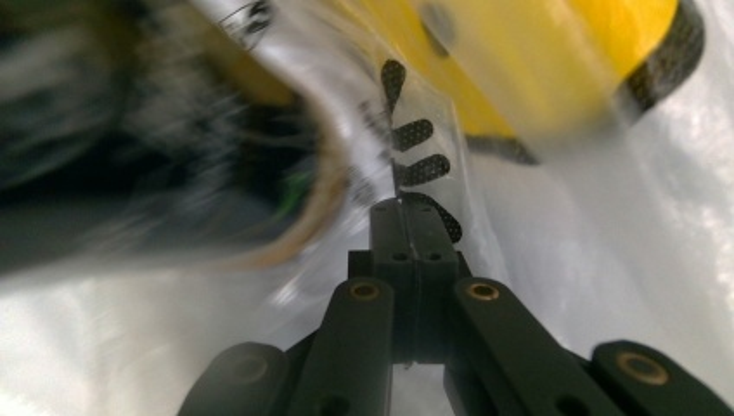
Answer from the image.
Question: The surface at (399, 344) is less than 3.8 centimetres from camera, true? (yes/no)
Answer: No.

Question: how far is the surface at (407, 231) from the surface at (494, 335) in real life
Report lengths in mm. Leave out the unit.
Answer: 35

